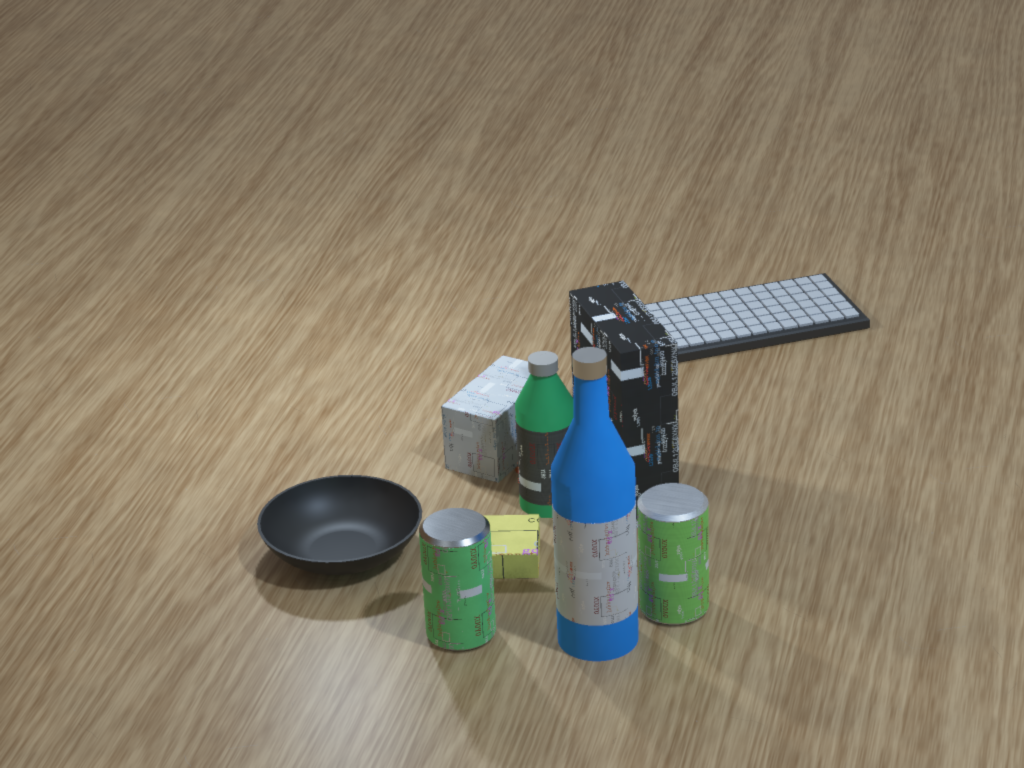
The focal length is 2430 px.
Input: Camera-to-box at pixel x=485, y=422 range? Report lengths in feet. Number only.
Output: 8.2
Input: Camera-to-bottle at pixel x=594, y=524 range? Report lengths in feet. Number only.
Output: 7.1
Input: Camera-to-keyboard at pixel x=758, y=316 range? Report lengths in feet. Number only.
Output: 9.2
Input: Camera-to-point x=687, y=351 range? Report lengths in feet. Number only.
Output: 9.0
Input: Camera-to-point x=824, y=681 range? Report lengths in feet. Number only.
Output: 7.2
